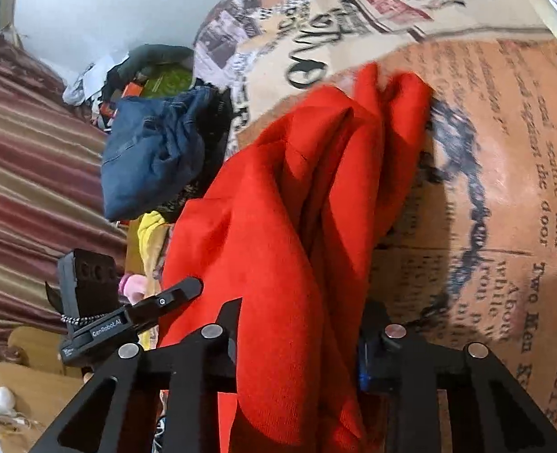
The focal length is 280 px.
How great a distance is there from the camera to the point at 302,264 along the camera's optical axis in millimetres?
84

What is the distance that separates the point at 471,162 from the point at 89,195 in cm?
201.8

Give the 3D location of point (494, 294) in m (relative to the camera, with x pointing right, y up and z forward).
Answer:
(0.101, -0.035, 0.100)

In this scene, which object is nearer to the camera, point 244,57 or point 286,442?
point 286,442

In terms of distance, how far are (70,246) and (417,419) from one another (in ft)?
6.305

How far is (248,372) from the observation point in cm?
6.8

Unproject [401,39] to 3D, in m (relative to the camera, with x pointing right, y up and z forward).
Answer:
(0.095, 0.147, 0.167)

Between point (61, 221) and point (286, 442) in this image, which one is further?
point (61, 221)

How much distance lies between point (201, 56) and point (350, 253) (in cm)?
66.5

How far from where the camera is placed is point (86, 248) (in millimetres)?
1467

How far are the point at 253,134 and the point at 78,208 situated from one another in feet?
5.717

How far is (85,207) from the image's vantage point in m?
1.526

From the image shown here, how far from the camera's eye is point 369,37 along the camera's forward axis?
0.646 ft

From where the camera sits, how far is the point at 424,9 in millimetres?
196

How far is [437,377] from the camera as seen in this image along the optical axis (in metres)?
0.061

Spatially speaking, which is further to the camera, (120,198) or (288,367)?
(120,198)

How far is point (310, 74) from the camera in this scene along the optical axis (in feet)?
0.804

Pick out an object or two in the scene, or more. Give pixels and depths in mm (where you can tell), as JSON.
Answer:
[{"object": "red garment", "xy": [289, 227]}, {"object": "striped maroon curtain", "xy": [14, 164]}, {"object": "bedspread", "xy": [532, 182], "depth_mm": 96}]
